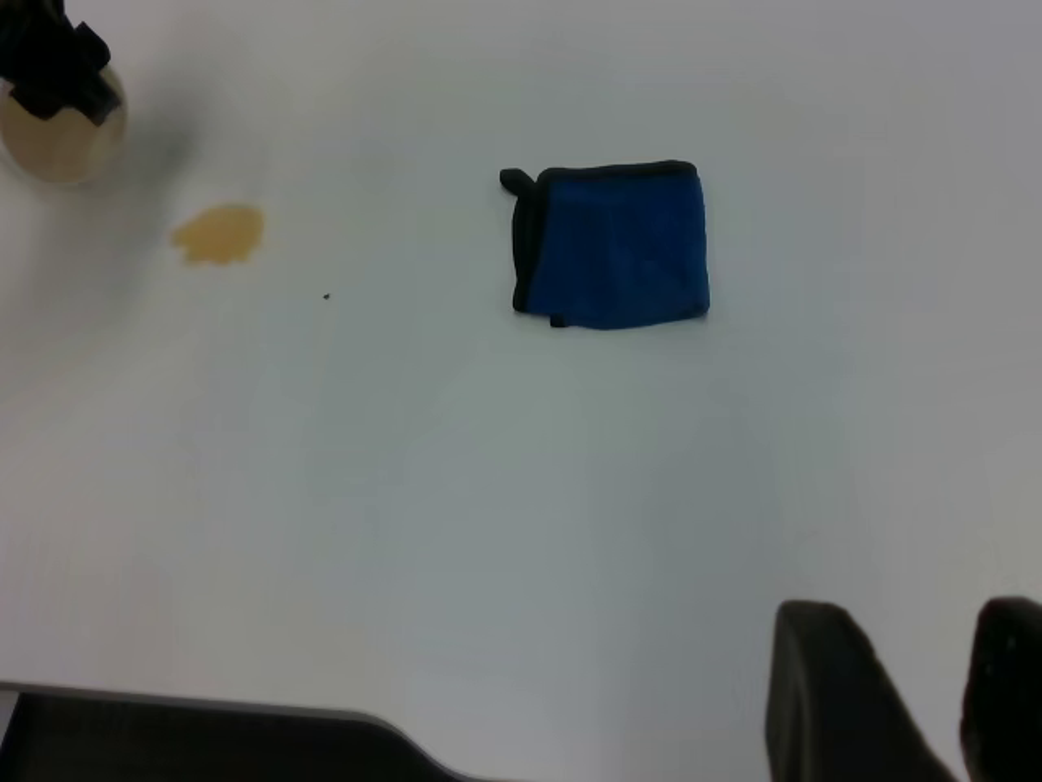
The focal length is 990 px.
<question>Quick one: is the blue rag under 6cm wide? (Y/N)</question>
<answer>N.</answer>
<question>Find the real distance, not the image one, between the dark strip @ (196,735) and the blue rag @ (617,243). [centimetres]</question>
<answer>~34.9cm.</answer>
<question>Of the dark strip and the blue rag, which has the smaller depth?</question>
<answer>The dark strip.</answer>
